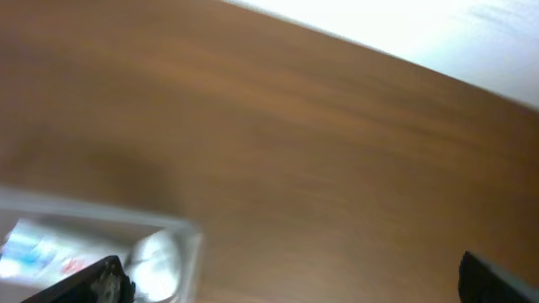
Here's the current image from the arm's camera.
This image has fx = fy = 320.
Input: Should you shift left or right to be lined up with the container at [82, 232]?
[1] right [2] left
Output: [2] left
Input: How far past the fingertips, in the pointing direction, is the container?
[1] 8.3 cm [2] 14.0 cm [3] 39.2 cm [4] 23.4 cm
Output: [4] 23.4 cm
